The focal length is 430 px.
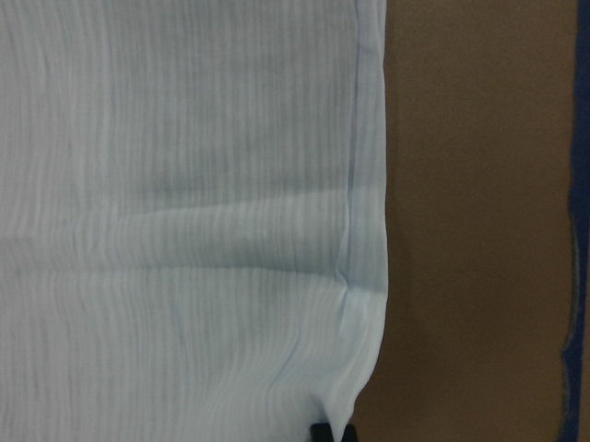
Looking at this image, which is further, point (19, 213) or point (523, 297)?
point (19, 213)

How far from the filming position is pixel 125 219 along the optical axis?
0.204m

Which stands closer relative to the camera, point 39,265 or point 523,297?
point 523,297

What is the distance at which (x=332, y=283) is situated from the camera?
7.62 inches

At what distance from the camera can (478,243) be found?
0.622 feet

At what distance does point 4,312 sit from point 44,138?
0.291 ft

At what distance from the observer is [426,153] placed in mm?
192

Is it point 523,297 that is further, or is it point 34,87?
point 34,87

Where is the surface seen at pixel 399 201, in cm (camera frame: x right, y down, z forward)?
(4.7, -0.8, 19.3)

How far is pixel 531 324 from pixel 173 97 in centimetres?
19.4

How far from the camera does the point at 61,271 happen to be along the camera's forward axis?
207 mm

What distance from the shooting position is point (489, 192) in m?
0.189

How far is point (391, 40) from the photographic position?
194mm

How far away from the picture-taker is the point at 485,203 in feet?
0.621

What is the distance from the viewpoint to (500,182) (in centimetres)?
18.9

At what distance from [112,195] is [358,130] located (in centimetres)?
12.1

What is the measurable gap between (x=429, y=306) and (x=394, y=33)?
12.5cm

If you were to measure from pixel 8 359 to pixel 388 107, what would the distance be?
221mm

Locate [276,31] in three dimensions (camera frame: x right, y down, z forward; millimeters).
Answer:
(-9, -88, 199)

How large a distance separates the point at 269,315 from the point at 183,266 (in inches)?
1.84

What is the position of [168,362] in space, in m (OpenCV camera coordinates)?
(-0.061, 0.068, 0.202)
